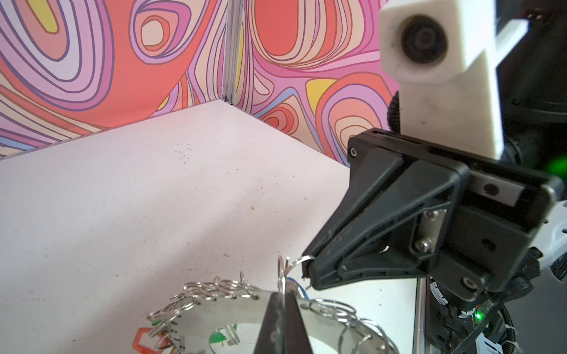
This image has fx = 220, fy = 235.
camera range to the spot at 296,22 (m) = 0.633
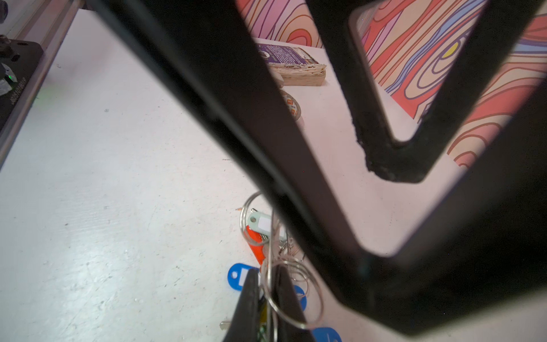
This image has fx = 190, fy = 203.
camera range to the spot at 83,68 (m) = 0.282
